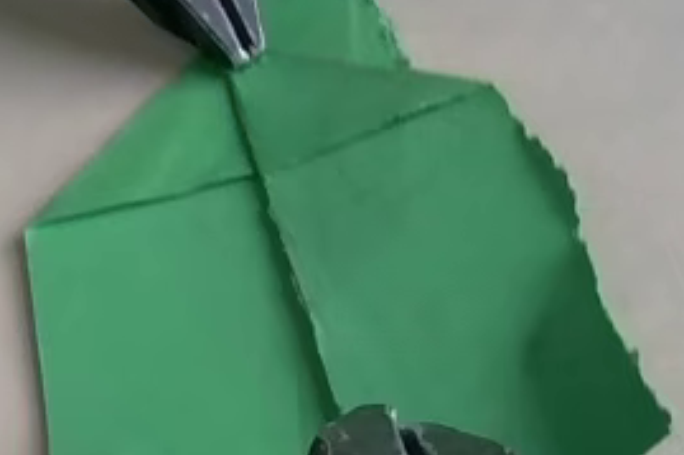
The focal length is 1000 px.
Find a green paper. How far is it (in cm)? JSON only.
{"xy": [329, 230], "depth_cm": 15.5}
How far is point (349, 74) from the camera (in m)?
0.172
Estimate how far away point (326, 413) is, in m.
0.139
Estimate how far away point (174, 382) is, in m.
0.146
